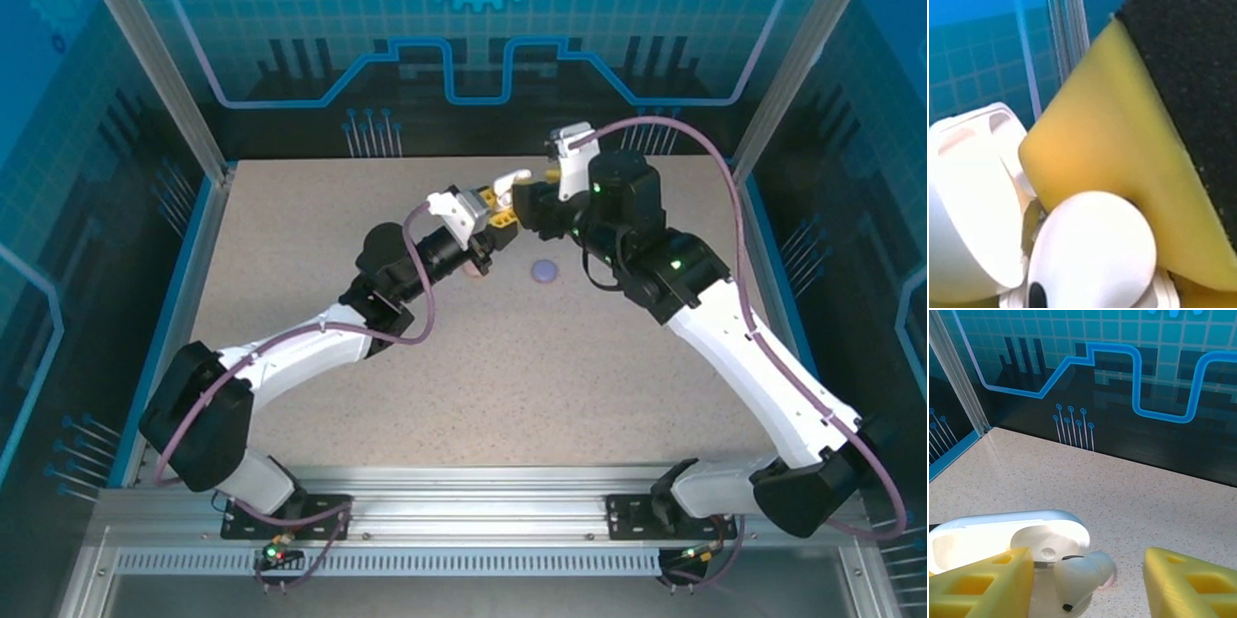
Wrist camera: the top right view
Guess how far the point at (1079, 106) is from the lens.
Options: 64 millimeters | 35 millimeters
64 millimeters

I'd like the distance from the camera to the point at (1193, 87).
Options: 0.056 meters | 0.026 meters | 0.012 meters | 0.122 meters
0.056 meters

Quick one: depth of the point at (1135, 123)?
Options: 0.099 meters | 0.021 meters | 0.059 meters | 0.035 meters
0.059 meters

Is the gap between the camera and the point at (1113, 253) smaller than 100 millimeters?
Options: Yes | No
Yes

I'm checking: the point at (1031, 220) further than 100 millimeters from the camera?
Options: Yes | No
No

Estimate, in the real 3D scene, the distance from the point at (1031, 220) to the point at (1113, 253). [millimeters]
14 millimeters

